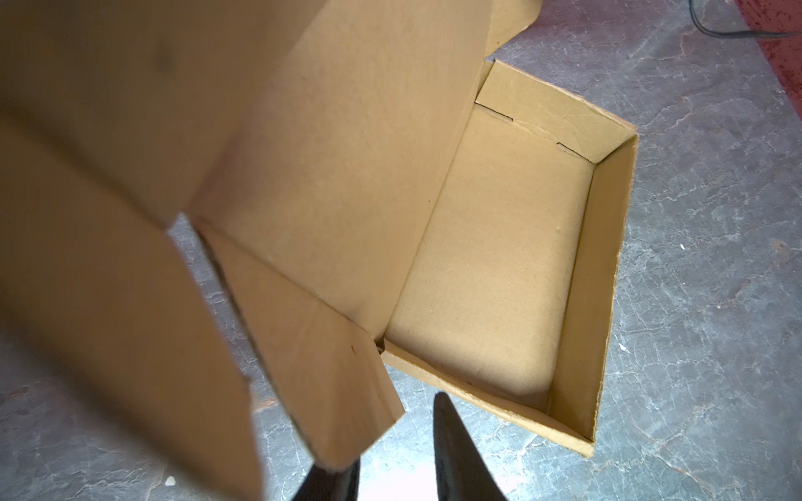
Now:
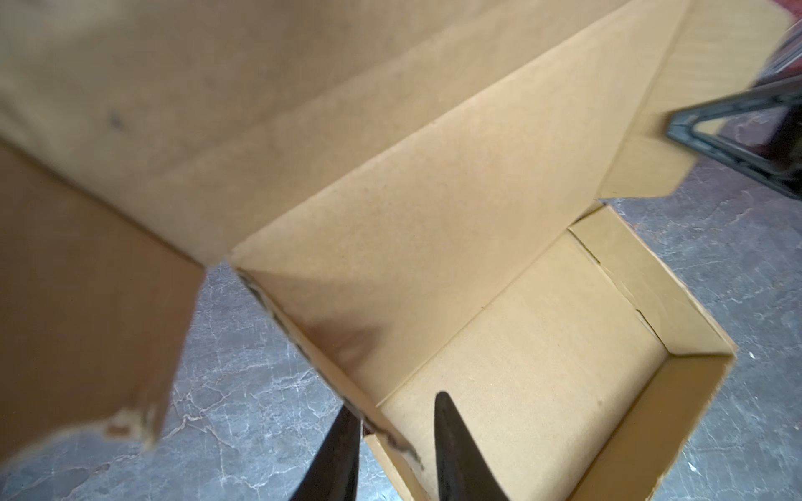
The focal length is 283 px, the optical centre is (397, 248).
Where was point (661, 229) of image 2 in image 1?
hidden
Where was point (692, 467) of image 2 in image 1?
[624, 346]
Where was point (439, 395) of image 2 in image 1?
on the gripper
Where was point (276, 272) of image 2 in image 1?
moved
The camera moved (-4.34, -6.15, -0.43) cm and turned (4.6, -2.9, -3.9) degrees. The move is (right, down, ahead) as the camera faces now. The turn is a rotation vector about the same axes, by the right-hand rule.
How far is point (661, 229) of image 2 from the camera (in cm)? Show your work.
Same point in image 1: hidden, so can't triangulate
Depth ≈ 34.1 cm
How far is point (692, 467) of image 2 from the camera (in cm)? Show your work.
Same point in image 1: (624, 346)
Lens distortion: small, but non-square pixels can throw off triangulation
Depth ≈ 25.5 cm
